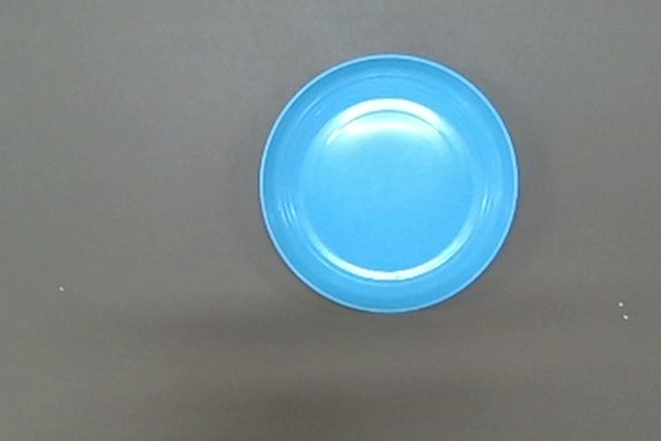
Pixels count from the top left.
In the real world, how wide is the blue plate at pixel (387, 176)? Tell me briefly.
0.196 meters wide.
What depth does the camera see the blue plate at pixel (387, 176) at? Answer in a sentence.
It's about 0.550 meters away.
